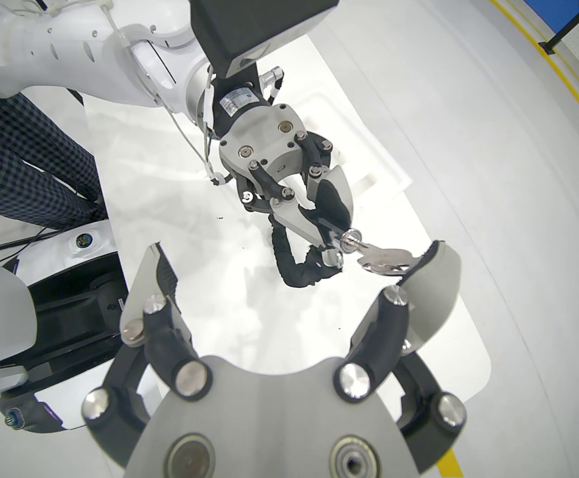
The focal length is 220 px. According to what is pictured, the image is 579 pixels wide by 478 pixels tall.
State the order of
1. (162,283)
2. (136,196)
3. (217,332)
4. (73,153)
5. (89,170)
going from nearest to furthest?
(162,283), (217,332), (136,196), (73,153), (89,170)

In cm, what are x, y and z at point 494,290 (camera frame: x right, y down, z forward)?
(115.3, 34.1, 107.4)

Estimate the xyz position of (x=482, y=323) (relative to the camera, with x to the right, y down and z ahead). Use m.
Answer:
(1.041, 0.499, 1.028)

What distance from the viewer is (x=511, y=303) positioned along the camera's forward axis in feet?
3.469

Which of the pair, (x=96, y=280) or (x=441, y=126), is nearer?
(x=96, y=280)

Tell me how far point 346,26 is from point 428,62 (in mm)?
662

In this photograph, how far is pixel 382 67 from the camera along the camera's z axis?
1.425 m

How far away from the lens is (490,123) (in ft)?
4.434

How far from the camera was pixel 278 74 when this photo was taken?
0.225 meters

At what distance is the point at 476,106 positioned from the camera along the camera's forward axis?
137.8 centimetres

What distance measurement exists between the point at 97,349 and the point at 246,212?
68.5 cm

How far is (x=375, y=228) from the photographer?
456mm

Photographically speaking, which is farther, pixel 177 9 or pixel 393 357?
pixel 177 9

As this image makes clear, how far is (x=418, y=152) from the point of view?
127.7 centimetres

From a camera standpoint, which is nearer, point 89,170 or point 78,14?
point 78,14

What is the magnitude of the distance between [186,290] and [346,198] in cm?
37.2

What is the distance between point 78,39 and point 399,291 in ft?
1.085

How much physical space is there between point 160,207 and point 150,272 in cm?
39.9

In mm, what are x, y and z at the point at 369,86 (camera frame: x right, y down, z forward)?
(578, -935, 1379)

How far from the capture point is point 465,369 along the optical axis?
0.396 m

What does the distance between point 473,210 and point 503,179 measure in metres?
0.351

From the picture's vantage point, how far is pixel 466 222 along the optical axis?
1.175m

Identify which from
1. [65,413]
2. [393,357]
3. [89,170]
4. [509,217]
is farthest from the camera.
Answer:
[509,217]
